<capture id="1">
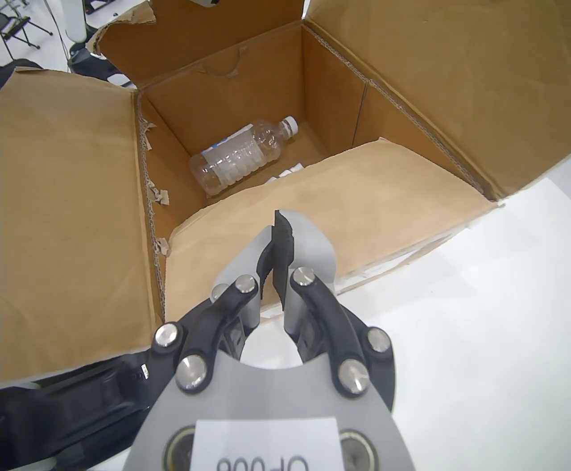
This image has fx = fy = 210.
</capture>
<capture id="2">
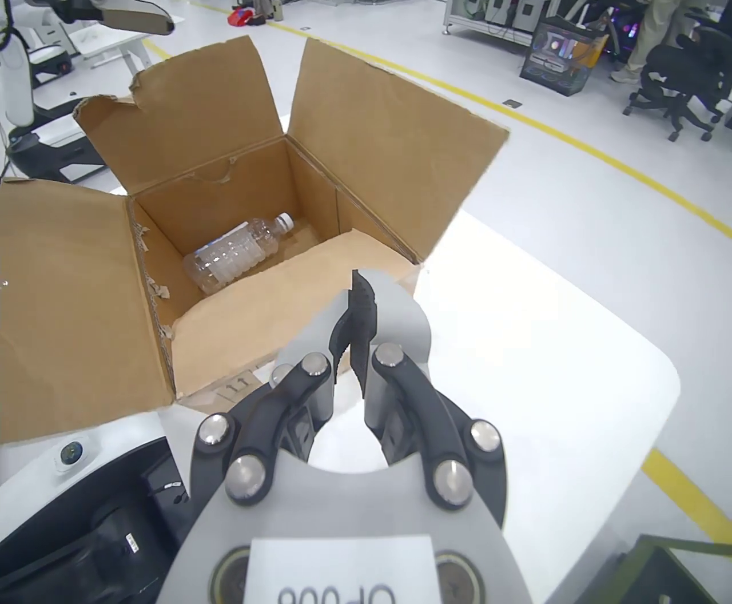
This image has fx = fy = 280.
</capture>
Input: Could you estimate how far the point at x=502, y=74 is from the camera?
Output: That's 218.5 centimetres.
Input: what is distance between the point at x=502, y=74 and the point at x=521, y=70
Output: About 15.5 centimetres, straight-line.
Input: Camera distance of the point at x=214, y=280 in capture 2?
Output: I'd estimate 40.6 centimetres.
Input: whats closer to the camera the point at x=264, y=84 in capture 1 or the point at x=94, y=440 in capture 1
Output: The point at x=264, y=84 in capture 1 is the nearer one.
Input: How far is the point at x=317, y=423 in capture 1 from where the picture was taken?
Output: Maybe 5.2 centimetres.
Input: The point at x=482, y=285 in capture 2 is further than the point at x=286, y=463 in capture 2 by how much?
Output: 36.5 centimetres, approximately.
